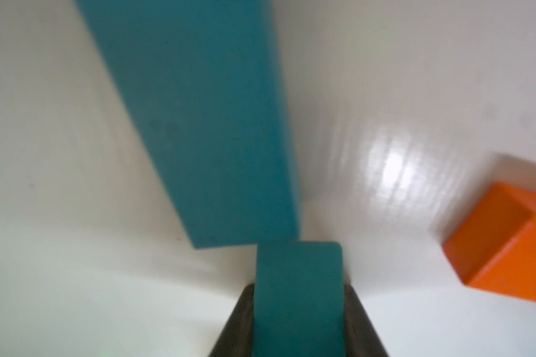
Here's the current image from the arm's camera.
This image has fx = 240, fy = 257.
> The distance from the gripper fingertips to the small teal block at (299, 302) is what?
The small teal block at (299, 302) is 2.1 centimetres away.
